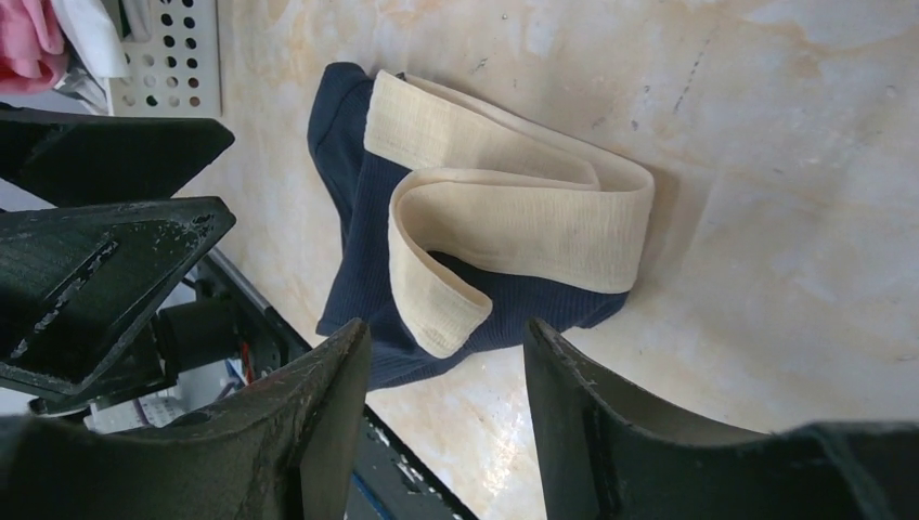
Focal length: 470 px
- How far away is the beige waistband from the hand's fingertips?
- Roughly 48 mm.
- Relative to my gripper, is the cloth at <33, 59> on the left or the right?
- Left.
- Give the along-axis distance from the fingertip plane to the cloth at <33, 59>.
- Roughly 224 mm.
